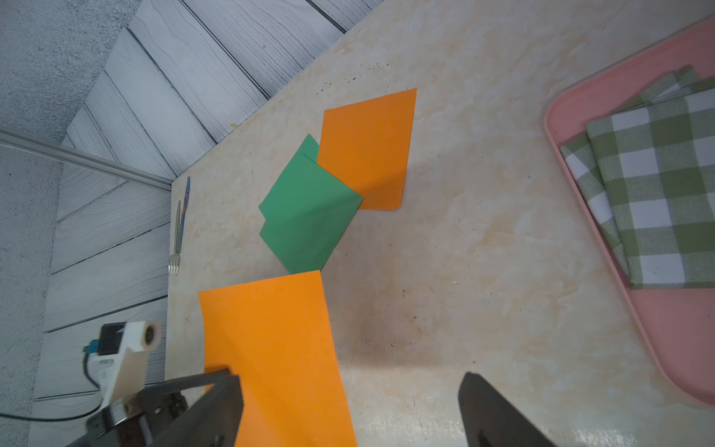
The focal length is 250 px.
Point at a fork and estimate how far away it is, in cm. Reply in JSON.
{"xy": [175, 258], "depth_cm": 70.2}
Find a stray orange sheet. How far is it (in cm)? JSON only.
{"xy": [366, 135], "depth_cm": 43.7}
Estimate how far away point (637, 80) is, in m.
0.264
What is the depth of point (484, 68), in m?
0.350
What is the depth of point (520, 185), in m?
0.307
